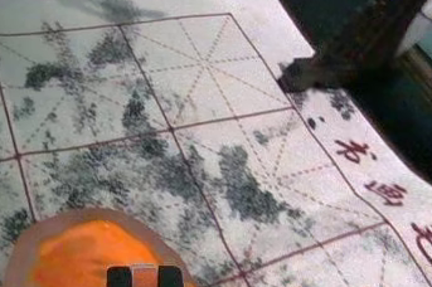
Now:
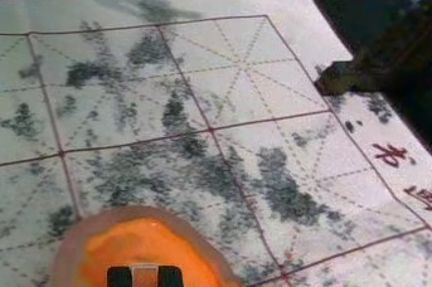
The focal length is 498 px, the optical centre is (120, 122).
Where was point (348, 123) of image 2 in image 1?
[310, 120]
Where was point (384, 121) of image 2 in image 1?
[346, 117]
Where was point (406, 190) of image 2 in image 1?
[366, 186]
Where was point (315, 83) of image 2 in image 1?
[278, 80]
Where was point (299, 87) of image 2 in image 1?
[262, 85]
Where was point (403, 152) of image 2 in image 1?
[365, 148]
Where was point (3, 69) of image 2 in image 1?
out of view
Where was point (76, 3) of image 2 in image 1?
[37, 3]
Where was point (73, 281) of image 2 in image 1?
[25, 286]
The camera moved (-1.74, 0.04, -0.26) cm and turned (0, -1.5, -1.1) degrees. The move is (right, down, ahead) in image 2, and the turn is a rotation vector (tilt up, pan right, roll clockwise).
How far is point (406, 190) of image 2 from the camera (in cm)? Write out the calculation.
Same point in image 1: (366, 186)
Lens distortion: small
Without the rotation = (366, 186) rotated by (0, 1.5, 1.1) degrees = (381, 192)
Shift in x = 381 - 406 = -25 px
Pixels from centre = 381 - 120 = 261 px
Depth = (focal length * move right - pixels from centre * move ahead) / shift = (498 * (-1.74) - 261 * (-0.26)) / (-25) = (-866.52 - (-67.86)) / (-25) = -798.66 / (-25) = 31.9 cm
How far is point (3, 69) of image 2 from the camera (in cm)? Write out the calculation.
Same point in image 1: out of view, so can't triangulate
Estimated depth ~ 31.6 cm
